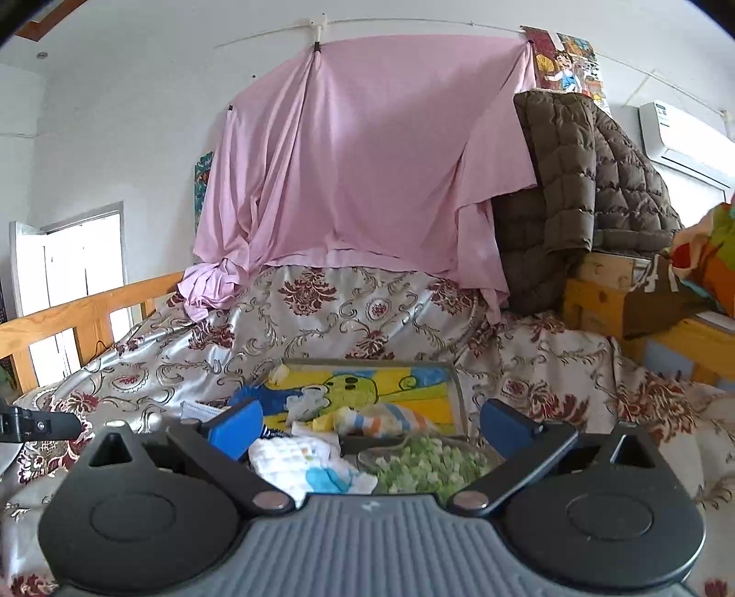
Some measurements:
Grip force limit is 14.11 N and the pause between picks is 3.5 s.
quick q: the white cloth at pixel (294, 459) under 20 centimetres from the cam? no
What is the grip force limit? The grip force limit is 14.11 N.
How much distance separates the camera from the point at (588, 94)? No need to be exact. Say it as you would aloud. one hundred four centimetres
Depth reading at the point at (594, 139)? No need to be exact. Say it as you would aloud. sixty-five centimetres
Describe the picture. A gripper faces a floral-covered surface holding cloths, a colourful tray and a container of green pieces, with a pink sheet and a brown quilted item hanging behind.
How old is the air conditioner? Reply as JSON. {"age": null, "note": "can't tell from the photo"}
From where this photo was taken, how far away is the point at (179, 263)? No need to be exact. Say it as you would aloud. one hundred thirty-five centimetres
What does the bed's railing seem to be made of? It seems to be made of wood.
